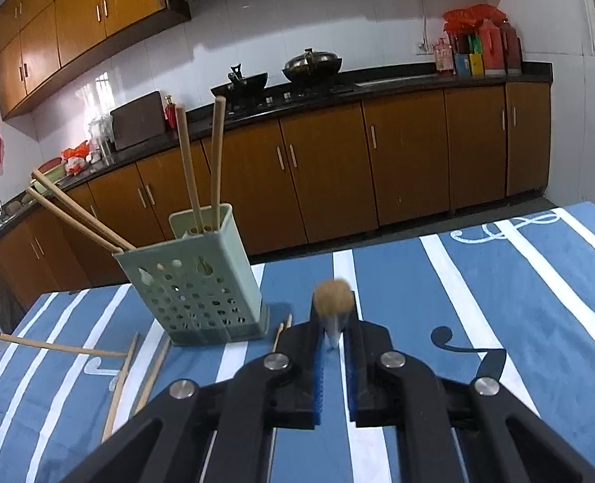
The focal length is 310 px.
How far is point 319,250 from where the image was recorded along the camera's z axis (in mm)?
1602

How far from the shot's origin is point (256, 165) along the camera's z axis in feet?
4.50

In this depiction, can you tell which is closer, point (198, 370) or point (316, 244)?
point (198, 370)

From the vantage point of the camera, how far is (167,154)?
132.6 cm

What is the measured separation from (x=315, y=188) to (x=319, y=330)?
136.8 centimetres

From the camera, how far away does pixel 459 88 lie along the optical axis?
45.98 inches

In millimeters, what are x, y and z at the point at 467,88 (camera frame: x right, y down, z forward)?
(804, -740, 1164)

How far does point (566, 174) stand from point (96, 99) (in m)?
3.09

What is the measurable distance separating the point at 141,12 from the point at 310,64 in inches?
39.16

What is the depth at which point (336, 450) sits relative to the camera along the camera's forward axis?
19.9 cm

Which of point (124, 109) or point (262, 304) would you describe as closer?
point (262, 304)

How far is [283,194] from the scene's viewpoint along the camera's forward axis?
4.753 feet

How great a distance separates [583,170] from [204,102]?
227.9cm

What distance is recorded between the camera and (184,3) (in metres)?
1.31

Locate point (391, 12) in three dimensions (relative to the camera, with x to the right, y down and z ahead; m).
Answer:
(0.539, -1.417, 1.425)

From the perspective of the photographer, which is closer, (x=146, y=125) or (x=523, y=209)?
(x=523, y=209)

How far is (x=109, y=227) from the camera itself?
1.51 metres

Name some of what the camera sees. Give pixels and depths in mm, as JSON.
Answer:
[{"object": "holder", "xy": [196, 286], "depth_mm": 292}]
